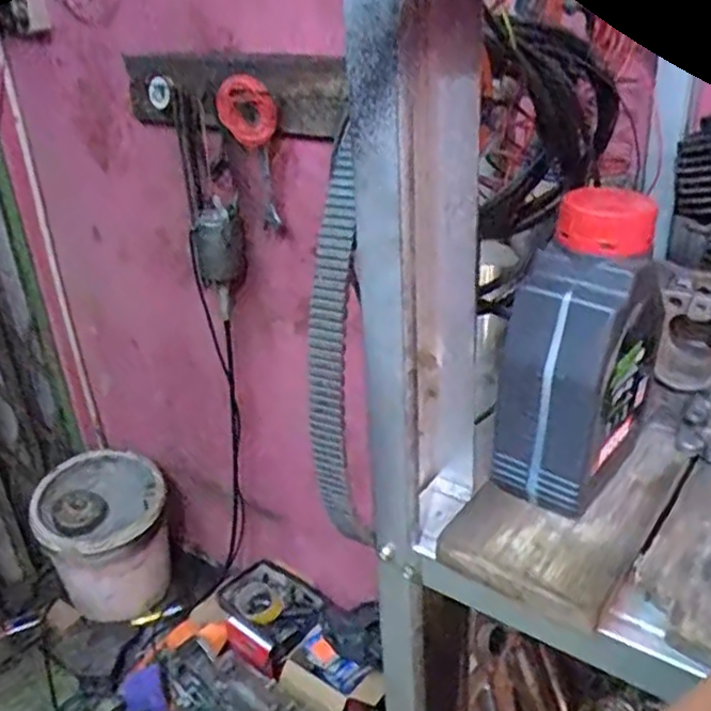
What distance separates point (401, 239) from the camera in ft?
1.221

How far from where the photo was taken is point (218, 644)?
1.604 meters

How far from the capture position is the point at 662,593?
16.20 inches

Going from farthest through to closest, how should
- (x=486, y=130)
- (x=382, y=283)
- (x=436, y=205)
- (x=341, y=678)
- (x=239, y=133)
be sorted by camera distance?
(x=341, y=678)
(x=239, y=133)
(x=486, y=130)
(x=436, y=205)
(x=382, y=283)

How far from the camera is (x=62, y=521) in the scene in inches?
63.10

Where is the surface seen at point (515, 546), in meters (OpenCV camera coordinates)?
(0.096, 0.114, 0.439)

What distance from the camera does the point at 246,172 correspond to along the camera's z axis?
117.4 cm

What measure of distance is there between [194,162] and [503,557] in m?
0.943

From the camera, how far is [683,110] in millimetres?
729

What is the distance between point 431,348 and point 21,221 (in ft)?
3.861

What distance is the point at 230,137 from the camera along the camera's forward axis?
3.734 ft

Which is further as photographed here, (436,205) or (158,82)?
(158,82)

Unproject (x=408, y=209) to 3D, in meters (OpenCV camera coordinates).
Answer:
(0.027, -0.073, 0.368)

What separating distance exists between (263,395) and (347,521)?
1.020 m

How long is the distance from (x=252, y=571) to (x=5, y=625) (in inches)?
26.60

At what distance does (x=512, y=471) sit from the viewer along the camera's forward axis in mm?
465

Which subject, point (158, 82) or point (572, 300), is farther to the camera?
point (158, 82)

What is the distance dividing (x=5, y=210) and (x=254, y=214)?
1.808ft

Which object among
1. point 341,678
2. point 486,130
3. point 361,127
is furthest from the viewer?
point 341,678

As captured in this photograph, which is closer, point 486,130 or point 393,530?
point 393,530

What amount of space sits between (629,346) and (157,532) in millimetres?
1401

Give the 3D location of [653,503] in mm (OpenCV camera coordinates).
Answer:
(193, 96, 475)

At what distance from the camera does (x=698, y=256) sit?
0.716 m
